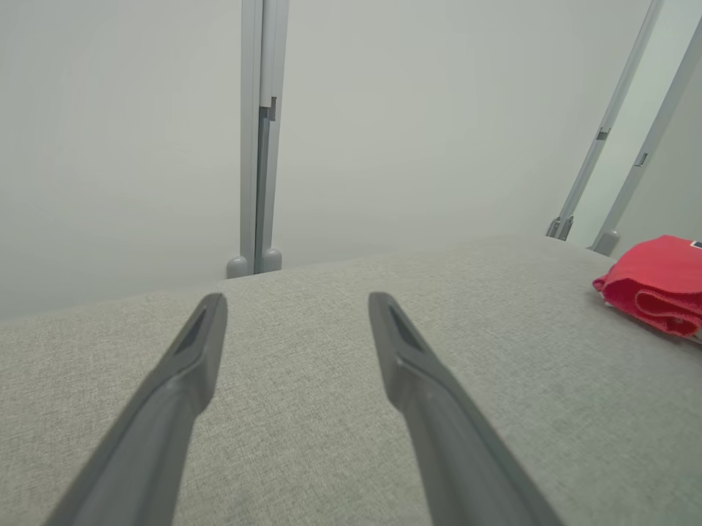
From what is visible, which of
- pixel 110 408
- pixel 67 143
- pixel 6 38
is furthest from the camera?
pixel 67 143

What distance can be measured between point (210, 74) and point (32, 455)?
1.625 feet

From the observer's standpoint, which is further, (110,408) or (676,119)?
(676,119)

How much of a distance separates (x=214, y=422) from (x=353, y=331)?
12.5 centimetres

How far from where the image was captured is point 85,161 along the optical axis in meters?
0.436

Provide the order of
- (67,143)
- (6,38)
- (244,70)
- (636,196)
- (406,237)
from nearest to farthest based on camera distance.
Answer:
(6,38)
(67,143)
(244,70)
(406,237)
(636,196)

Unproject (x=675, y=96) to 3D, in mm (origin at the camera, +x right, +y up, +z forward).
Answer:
(789, 407, 934)

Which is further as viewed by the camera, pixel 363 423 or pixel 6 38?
pixel 6 38

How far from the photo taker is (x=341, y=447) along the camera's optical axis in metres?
0.182

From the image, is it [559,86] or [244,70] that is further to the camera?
[559,86]

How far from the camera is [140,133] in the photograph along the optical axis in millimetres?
462

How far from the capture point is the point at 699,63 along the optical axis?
92.5 cm

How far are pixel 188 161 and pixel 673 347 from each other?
604mm

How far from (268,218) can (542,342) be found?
0.484 meters

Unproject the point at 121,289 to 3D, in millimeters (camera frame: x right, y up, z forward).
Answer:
(-369, -42, 532)

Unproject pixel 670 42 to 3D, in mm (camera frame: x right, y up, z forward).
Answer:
(772, 536, 924)

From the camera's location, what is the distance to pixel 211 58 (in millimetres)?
478

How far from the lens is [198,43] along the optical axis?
46.1 cm

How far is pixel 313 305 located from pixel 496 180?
0.787 m

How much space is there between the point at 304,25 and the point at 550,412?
581mm

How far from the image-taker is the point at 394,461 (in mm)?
180

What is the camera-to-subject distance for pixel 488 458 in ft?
0.196

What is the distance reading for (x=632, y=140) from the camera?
1.027 metres
